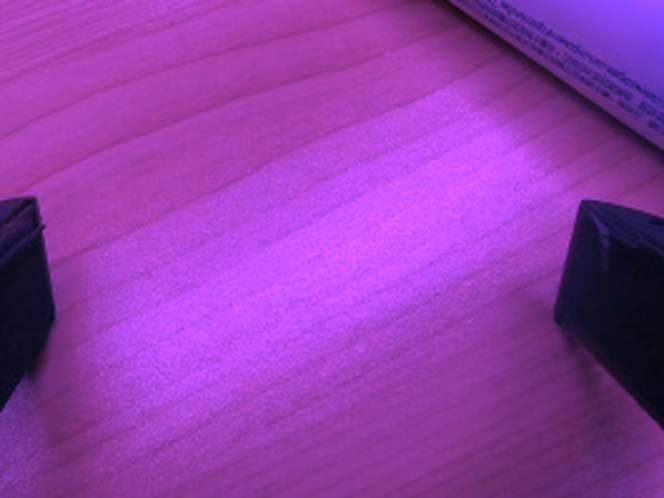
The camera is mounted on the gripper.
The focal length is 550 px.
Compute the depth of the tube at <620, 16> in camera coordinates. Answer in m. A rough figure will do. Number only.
0.10
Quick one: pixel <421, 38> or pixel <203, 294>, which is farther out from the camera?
pixel <421, 38>
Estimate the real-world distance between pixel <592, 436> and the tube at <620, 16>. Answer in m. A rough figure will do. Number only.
0.08
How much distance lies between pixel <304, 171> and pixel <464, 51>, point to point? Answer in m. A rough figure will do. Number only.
0.05
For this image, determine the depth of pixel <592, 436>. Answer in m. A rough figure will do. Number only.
0.10
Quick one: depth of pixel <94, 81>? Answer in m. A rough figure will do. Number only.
0.11
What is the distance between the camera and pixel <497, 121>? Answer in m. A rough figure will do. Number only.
0.12
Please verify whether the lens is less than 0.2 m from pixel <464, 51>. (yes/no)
yes
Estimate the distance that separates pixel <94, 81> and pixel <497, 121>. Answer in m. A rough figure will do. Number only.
0.09
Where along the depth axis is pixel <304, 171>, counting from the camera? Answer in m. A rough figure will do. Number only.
0.11
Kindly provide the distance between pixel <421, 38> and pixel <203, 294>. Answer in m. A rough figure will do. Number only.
0.08
